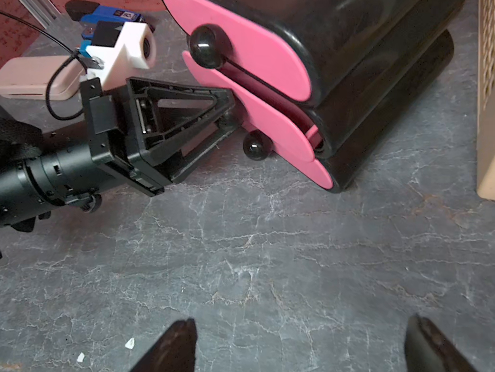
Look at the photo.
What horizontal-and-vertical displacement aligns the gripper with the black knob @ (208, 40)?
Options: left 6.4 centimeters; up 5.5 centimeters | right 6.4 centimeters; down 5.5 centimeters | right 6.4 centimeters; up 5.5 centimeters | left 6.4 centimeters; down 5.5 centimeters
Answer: left 6.4 centimeters; up 5.5 centimeters
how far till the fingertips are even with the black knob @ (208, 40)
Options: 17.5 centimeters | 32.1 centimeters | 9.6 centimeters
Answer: 17.5 centimeters
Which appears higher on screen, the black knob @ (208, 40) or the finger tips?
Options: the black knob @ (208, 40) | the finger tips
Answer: the black knob @ (208, 40)
